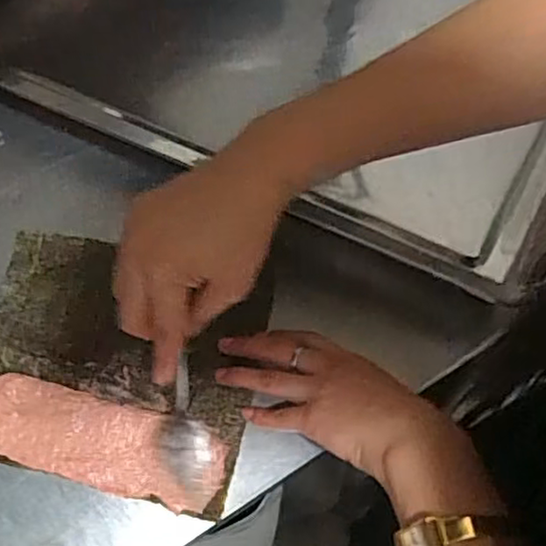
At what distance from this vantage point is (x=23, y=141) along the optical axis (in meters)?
0.56

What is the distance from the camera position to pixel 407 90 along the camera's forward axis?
37.0cm

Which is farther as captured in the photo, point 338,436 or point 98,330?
point 98,330

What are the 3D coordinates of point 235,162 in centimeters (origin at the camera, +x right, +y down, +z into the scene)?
(-2.2, -5.8, 37.5)

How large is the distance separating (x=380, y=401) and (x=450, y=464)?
5.6 cm

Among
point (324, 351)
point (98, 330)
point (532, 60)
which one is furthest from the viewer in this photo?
point (98, 330)

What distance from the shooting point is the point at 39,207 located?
20.66 inches

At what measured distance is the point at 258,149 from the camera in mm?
375

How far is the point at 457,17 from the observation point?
0.37m

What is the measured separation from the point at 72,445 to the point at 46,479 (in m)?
0.03

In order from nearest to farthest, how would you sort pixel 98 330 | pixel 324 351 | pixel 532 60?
pixel 532 60 < pixel 324 351 < pixel 98 330

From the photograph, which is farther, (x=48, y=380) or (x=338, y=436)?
(x=48, y=380)

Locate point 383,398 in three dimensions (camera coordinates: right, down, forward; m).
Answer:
(0.061, 0.072, 0.382)

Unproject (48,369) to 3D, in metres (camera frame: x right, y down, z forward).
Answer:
(-0.163, 0.070, 0.456)

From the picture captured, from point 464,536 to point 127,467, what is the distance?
0.704 feet

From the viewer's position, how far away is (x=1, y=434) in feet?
1.39

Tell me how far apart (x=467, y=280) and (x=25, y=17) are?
50.3cm

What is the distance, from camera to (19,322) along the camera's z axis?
1.546ft

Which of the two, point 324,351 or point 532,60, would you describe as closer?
point 532,60

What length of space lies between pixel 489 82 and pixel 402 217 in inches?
6.91

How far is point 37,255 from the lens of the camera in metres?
0.50

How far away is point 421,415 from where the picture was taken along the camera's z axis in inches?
14.34

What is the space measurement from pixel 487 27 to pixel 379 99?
2.25 inches
